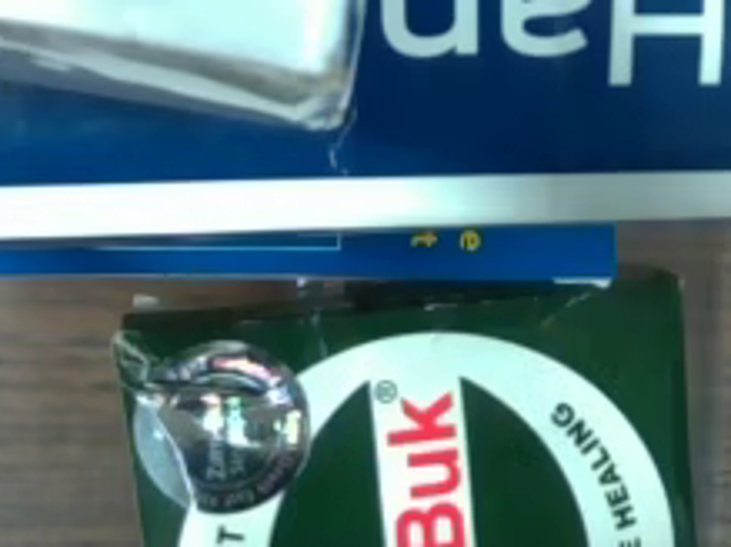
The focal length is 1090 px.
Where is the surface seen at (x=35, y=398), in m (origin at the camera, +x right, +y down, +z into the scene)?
(-0.041, 0.016, 0.144)

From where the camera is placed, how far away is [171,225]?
0.069 m

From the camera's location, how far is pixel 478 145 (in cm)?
6.7

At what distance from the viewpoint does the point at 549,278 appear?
110 mm

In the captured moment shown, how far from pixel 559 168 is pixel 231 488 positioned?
0.202 feet

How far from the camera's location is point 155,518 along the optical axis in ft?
0.378

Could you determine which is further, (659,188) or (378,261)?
(378,261)

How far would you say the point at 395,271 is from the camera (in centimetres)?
11.0

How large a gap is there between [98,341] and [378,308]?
0.045 meters

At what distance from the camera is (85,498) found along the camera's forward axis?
145 mm

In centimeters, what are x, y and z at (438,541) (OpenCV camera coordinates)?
(0.8, 2.9, 11.6)

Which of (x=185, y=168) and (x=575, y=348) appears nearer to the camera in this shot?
(x=185, y=168)

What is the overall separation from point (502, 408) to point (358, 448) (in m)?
0.016

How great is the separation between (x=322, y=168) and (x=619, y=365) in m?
0.063

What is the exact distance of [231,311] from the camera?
0.117 metres

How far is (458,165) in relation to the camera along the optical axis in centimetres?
6.7

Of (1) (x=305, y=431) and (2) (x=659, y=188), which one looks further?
(1) (x=305, y=431)

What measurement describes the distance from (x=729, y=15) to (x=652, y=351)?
61mm

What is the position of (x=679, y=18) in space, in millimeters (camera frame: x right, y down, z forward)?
(20, -16, 66)

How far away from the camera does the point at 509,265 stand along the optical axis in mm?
109
